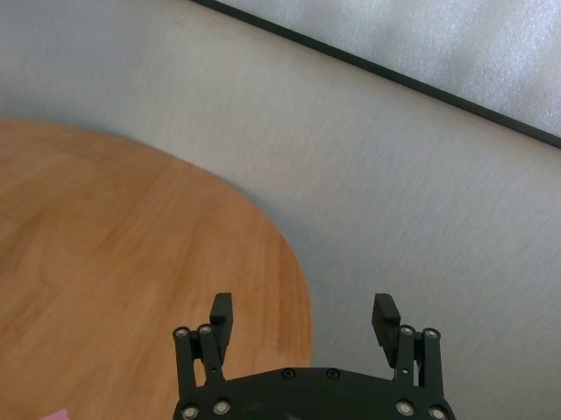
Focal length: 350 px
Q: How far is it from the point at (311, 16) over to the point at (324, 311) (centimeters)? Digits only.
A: 48.7
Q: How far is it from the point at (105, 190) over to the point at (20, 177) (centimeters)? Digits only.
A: 9.2
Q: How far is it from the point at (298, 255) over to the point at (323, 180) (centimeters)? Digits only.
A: 14.5
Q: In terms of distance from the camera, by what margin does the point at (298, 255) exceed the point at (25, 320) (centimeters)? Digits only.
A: 35.0
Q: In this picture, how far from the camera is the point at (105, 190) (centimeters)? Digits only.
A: 44.3
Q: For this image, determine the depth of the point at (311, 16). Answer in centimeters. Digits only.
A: 45.1
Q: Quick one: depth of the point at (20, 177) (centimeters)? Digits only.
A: 40.7
